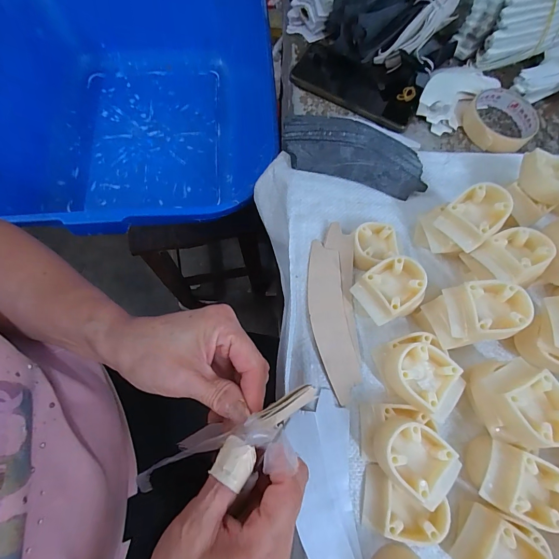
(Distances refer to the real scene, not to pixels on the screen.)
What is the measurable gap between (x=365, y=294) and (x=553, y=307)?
160 millimetres

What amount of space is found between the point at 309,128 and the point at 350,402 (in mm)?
292

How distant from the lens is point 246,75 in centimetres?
82.8

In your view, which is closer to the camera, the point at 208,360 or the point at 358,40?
the point at 208,360

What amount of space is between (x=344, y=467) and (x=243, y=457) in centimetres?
11.9

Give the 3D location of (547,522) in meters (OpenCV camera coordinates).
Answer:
(0.198, 0.179, 0.241)

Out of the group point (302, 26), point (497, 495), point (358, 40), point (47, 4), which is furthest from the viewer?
point (47, 4)

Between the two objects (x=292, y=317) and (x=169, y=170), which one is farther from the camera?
(x=169, y=170)

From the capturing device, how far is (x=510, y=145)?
1.336ft

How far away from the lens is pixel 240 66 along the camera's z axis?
2.688 ft

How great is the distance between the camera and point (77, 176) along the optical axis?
2.185 feet

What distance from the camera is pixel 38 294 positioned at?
0.784 ft

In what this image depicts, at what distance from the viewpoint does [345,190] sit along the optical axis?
0.37m

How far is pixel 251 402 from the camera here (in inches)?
8.15

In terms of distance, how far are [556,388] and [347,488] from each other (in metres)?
0.18

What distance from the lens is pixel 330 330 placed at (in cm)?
30.5

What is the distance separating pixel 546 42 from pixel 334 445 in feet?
1.97

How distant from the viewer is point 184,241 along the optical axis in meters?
0.63

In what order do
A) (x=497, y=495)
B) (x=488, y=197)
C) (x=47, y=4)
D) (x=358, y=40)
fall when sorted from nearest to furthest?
1. (x=497, y=495)
2. (x=488, y=197)
3. (x=358, y=40)
4. (x=47, y=4)

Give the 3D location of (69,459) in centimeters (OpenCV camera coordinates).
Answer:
(-15.4, 13.1, 23.9)

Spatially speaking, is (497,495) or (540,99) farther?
(540,99)

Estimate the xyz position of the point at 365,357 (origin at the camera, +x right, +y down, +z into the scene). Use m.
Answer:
(0.081, 0.073, 0.307)

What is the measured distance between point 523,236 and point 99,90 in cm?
84.8
